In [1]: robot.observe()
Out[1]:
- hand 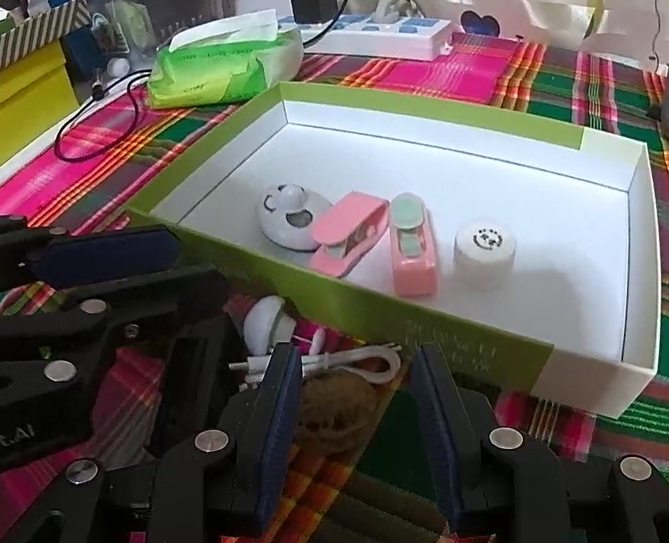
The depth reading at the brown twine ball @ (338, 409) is 13.1 centimetres.
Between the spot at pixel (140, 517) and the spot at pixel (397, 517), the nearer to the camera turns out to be the spot at pixel (140, 517).
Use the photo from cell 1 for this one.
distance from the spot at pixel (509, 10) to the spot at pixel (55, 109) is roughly 54.4 centimetres
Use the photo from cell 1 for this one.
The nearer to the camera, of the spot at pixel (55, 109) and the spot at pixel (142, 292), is the spot at pixel (142, 292).
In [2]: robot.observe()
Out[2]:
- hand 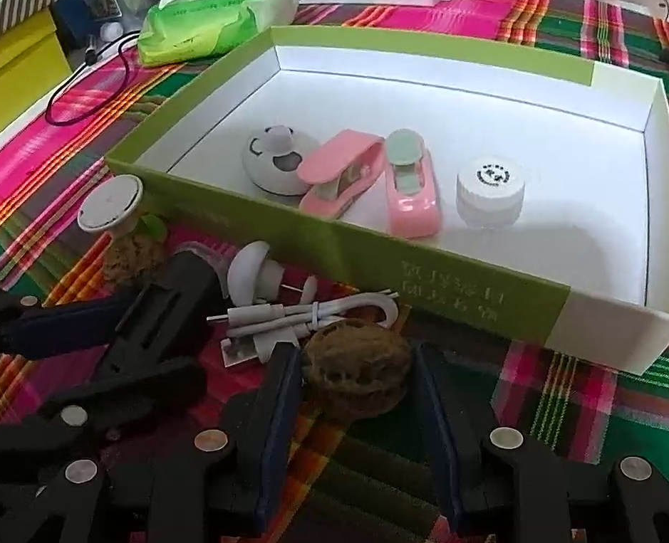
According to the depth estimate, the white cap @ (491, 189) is 15.5 centimetres from the camera.
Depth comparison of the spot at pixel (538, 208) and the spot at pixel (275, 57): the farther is the spot at pixel (275, 57).
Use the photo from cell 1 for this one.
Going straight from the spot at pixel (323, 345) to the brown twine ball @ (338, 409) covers 4.4 centimetres.
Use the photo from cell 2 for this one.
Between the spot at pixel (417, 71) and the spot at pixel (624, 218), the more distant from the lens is the spot at pixel (417, 71).
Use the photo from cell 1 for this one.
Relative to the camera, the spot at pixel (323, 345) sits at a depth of 17.3 centimetres.
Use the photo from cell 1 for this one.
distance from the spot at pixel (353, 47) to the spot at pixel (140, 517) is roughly 44.4 centimetres
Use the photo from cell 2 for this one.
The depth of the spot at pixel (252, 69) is 25.8 centimetres.
